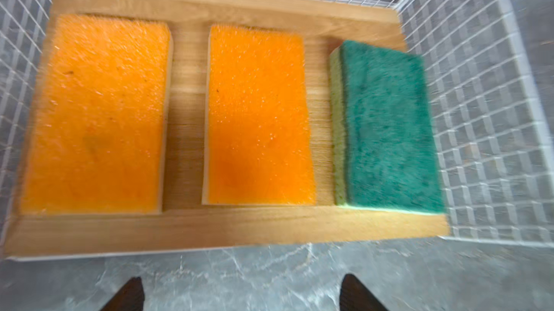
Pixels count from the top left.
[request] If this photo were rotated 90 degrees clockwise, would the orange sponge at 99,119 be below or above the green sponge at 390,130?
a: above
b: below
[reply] a: above
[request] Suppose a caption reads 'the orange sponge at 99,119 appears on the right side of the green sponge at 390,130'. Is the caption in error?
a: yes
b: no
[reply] a: yes
